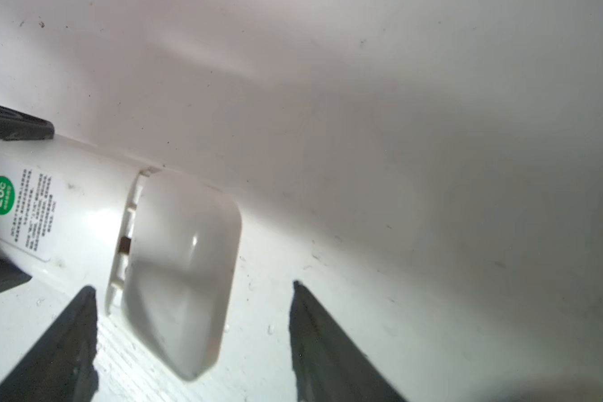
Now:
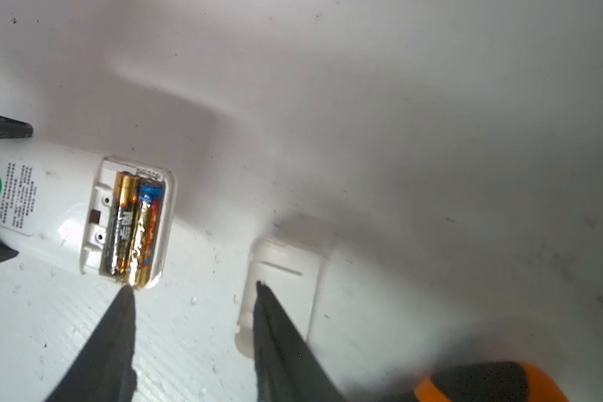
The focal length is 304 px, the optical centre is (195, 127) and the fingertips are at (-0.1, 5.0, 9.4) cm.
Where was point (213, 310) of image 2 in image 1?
[245, 339]
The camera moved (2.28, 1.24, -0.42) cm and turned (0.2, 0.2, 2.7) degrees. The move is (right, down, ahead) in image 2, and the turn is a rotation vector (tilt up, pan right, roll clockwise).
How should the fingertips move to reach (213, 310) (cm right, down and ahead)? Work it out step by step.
Same point in image 1: (245, 339)
Lens distortion: small
With the camera's turn undone = (245, 339) rotated by (-0.2, -0.2, -2.7) degrees = (254, 338)
Parallax in x = 254 − 213 = 41 px
Pixels from centre = 254 − 195 = 59 px
Depth = (focal length × move right − pixels from centre × move ahead) / parallax = (304 × 2.28 − 59 × (-0.42)) / 41 = (693.12 − (-24.78)) / 41 = 717.9 / 41 = 17.5 cm
Right of the camera ≈ 1.0 cm
Down from the camera ≈ 9.9 cm
From the fingertips = (right, down, depth) − fingertips = (1.0, 9.9, 17.5) − (-0.1, 5.0, 9.4) = (1.1, 4.9, 8.1) cm
Would closing now pinch that exact spot? no
